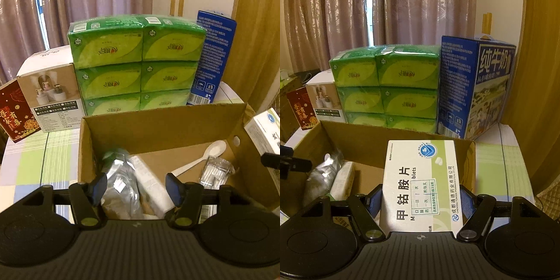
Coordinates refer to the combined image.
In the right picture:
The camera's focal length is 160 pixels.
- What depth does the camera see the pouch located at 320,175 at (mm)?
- 303 millimeters
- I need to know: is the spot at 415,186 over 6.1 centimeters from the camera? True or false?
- True
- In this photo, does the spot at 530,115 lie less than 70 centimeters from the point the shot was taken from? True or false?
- True
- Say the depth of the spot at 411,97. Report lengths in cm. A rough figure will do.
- 37 centimeters
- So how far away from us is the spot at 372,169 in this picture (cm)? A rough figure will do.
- 38 centimeters
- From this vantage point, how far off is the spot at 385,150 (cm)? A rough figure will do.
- 33 centimeters
